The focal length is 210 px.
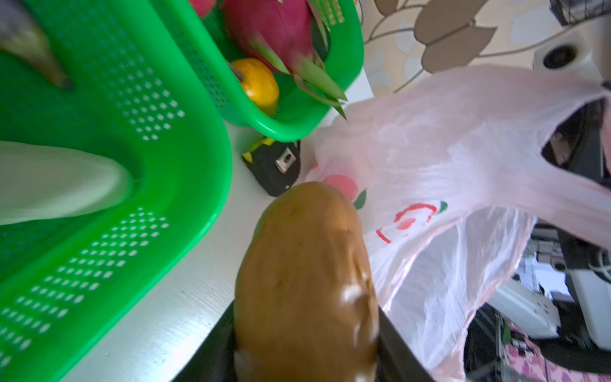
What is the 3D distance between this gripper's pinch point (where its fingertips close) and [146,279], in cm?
9.4

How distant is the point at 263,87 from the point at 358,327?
0.21m

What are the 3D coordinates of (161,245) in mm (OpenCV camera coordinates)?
(-88, 32, 131)

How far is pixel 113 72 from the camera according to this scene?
6.09 inches

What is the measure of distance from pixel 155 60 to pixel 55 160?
0.08 metres

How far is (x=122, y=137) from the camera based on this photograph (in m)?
0.18

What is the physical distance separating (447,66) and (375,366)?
0.62 metres

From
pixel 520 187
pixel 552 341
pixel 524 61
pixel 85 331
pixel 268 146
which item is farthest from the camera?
pixel 524 61

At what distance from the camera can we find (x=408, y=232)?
0.807ft

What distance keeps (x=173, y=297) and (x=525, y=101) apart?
0.35 m

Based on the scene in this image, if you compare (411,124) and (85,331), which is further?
(411,124)

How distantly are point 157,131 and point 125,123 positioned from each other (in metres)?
0.04

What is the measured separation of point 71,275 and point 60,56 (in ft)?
0.49

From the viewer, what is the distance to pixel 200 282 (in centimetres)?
22.9

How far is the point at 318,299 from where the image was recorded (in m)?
0.07

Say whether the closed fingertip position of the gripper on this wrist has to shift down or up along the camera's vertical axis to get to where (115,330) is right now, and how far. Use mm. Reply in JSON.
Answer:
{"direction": "down", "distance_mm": 59}

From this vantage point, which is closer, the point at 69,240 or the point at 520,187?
the point at 69,240

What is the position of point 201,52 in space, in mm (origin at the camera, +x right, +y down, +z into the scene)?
(-74, -93, 152)

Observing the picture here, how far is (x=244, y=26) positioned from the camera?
0.717 feet

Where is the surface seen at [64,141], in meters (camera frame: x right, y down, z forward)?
(-0.184, -0.035, 0.162)

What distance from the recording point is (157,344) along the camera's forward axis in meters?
0.20

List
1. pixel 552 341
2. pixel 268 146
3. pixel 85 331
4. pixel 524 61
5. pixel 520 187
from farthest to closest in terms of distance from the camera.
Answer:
pixel 524 61
pixel 552 341
pixel 268 146
pixel 520 187
pixel 85 331

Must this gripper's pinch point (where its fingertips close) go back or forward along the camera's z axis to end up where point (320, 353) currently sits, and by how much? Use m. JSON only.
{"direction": "back", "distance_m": 0.034}

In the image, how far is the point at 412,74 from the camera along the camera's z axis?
1.775ft

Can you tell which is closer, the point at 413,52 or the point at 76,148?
the point at 76,148

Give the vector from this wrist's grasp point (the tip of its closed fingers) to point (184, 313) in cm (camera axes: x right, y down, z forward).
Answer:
(-12.2, 6.6, 12.2)

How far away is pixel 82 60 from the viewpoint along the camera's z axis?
0.16 m
